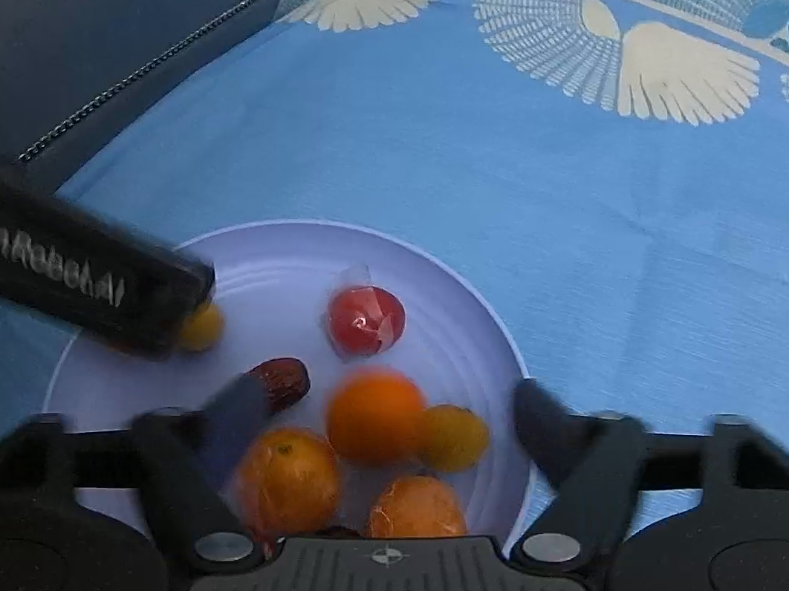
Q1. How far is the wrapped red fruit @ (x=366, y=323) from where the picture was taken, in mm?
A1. ~230 millimetres

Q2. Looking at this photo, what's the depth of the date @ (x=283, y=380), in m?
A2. ~0.218 metres

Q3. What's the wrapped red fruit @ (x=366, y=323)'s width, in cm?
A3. ~3.4 centimetres

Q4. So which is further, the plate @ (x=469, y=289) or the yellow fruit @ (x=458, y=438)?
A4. The plate

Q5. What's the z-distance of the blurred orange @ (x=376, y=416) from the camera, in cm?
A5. ~19.1 centimetres

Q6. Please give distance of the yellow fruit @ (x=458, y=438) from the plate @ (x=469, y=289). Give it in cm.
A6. ~6.8 centimetres

